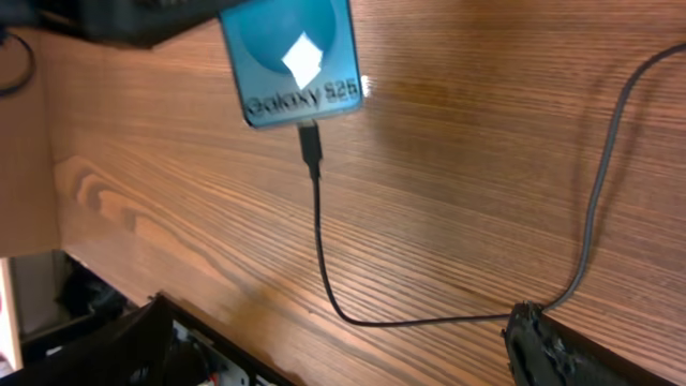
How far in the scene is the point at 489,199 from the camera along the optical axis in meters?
0.27

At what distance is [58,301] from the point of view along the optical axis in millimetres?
2141

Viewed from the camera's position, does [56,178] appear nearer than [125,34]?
No

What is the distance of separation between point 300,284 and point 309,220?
0.08 m

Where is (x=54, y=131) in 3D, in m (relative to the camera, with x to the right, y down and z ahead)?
(-0.575, -0.122, 0.693)

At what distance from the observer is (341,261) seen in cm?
35.2

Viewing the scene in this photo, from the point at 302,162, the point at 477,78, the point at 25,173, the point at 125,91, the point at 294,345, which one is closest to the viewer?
the point at 477,78

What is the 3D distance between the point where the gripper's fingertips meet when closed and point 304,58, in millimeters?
141

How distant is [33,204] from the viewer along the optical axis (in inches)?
28.09

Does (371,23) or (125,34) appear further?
(371,23)

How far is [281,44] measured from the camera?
0.592 feet

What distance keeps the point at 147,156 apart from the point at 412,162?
0.42 metres

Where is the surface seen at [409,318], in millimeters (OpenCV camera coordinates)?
(65, 117, 320)

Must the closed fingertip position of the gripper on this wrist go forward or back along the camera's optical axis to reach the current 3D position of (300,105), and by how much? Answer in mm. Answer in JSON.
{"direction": "forward", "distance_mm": 99}

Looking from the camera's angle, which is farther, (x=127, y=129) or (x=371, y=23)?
(x=127, y=129)

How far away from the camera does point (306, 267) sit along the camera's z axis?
379 mm

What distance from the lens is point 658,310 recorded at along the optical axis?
221mm

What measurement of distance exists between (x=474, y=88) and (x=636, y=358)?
0.706ft

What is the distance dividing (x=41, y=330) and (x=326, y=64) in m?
2.71

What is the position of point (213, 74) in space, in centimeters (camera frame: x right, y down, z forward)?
(-15.0, -14.0, 41.3)

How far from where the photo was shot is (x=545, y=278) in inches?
9.97

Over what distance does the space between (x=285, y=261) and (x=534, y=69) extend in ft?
0.98

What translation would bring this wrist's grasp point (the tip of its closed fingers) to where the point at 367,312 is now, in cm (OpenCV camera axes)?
(2.7, 8.5, 25.0)

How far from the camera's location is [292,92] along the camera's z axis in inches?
7.50

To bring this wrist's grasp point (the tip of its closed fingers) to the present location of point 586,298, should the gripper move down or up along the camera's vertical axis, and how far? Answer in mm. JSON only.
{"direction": "down", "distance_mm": 40}

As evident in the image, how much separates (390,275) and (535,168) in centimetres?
15.2

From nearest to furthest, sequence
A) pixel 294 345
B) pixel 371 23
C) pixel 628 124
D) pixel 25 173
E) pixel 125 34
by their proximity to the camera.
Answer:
pixel 125 34, pixel 628 124, pixel 371 23, pixel 294 345, pixel 25 173
